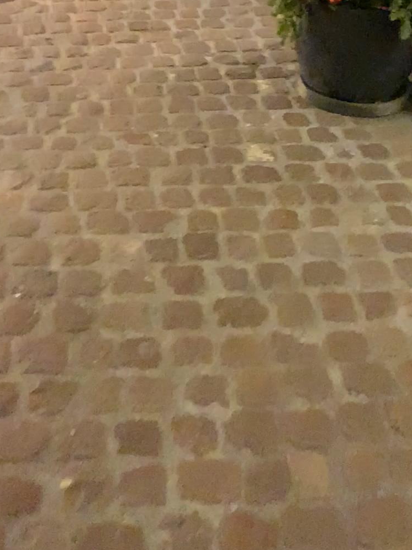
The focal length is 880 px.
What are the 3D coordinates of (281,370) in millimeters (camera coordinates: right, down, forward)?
(151, 187, 1780)

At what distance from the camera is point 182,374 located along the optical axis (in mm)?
1760

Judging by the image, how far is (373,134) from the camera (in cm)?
260

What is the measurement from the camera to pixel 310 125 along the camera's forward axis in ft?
8.62

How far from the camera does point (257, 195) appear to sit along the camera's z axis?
7.52 feet

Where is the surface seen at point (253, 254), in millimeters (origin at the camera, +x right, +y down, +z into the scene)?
(111, -50, 2085)

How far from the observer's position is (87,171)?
236 centimetres

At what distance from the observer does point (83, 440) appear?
5.30 feet

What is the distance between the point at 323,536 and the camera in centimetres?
148

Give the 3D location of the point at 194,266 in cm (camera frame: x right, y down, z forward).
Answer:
(-3, -2, 204)

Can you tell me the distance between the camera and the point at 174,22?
10.7 ft

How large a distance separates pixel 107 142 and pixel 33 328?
824 mm

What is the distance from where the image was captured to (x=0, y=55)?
2.98 meters
